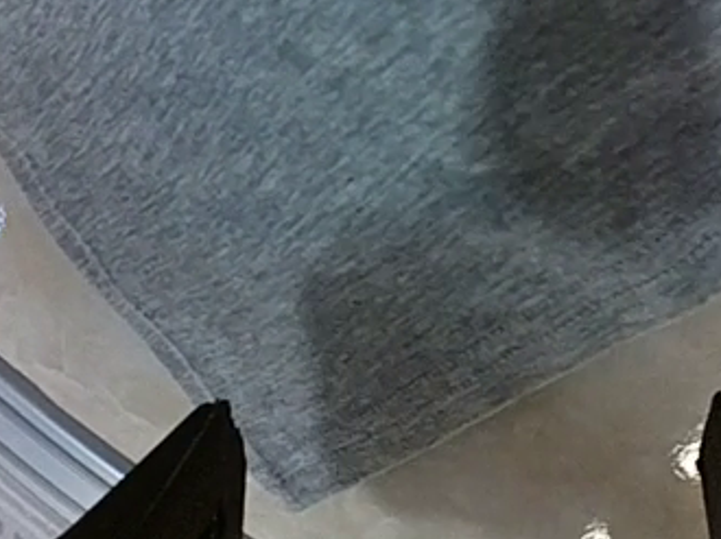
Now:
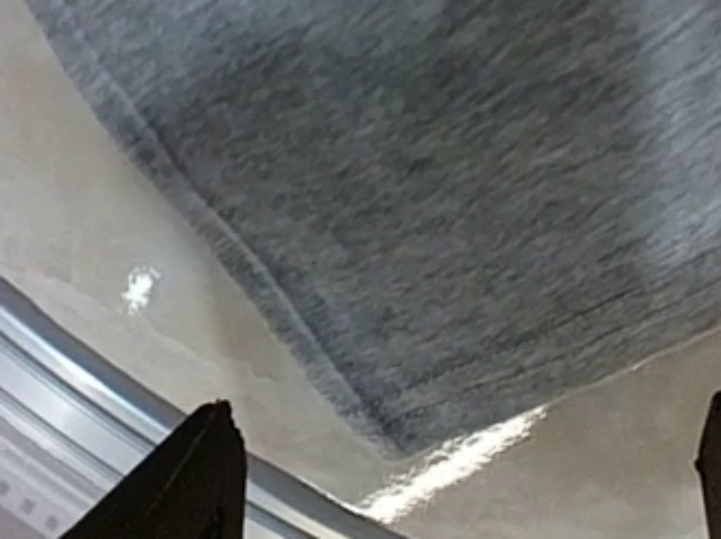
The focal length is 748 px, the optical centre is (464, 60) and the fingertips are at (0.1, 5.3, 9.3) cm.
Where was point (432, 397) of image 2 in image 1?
[313, 457]
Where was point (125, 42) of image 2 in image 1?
[70, 193]
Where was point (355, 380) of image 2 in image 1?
[253, 442]
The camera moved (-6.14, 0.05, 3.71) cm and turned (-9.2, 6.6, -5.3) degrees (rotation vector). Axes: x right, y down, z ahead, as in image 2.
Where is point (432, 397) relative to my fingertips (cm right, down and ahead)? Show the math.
Same point in image 1: (313, 457)
Lens distortion: too large to triangulate
Depth: about 14.9 cm
Right of the camera: about -0.7 cm
Down from the camera: about 7.2 cm
From the fingertips = (right, down, depth) - fingertips = (-0.7, 7.2, 14.9) - (0.1, 5.3, 9.3) = (-0.8, 1.9, 5.6) cm
If I closed now, would that point be between the fingertips? no
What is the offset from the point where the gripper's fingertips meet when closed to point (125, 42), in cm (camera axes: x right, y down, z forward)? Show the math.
Same point in image 1: (70, 193)
Lens distortion: too large to triangulate
Depth: about 12.6 cm
Right of the camera: about -6.1 cm
Down from the camera: about -0.3 cm
From the fingertips = (right, down, depth) - fingertips = (-6.1, -0.3, 12.6) - (0.1, 5.3, 9.3) = (-6.2, -5.6, 3.3) cm
If I closed now, would that point be between the fingertips? no
